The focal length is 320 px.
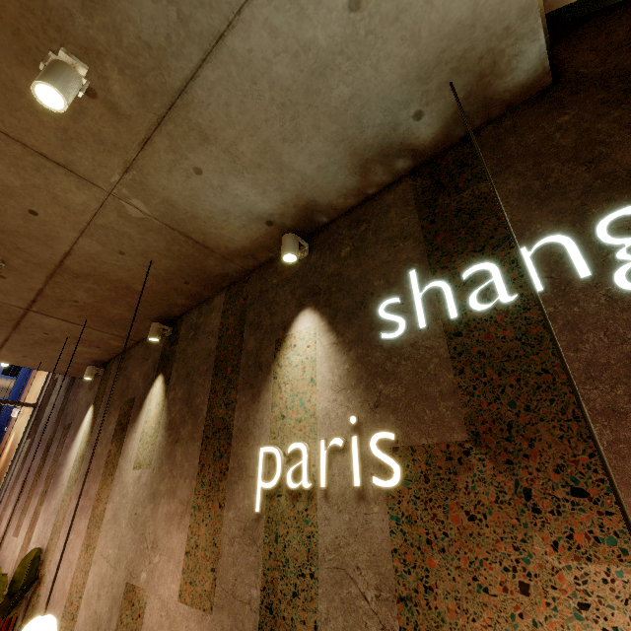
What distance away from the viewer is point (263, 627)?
196 centimetres

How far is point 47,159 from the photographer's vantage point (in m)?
2.40

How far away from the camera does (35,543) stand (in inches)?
206

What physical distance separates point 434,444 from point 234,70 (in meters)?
2.45

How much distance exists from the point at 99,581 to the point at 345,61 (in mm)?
5330

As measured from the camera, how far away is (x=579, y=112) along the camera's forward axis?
181 centimetres

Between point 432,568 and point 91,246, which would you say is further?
point 91,246

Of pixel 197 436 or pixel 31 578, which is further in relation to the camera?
pixel 31 578

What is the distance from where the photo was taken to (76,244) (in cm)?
323

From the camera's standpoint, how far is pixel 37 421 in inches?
336

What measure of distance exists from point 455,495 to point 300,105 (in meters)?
2.45

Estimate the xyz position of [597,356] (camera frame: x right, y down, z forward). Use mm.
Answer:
(1228, 178, 1372)

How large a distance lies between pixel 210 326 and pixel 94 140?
2.15 m

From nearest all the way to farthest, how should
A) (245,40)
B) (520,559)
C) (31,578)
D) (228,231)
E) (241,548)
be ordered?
1. (520,559)
2. (245,40)
3. (241,548)
4. (228,231)
5. (31,578)

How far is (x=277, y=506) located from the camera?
7.29 feet

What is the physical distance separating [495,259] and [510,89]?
114 centimetres

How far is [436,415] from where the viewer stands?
173 centimetres

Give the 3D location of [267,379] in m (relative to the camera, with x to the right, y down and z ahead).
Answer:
(-0.42, 0.56, 2.79)

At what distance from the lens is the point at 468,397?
1654 millimetres

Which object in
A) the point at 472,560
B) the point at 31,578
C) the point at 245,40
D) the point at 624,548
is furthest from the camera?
the point at 31,578

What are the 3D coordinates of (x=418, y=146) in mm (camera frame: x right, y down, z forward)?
(761, -1249, 2330)

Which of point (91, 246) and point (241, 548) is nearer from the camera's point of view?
point (241, 548)

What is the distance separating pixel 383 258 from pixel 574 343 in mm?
1298
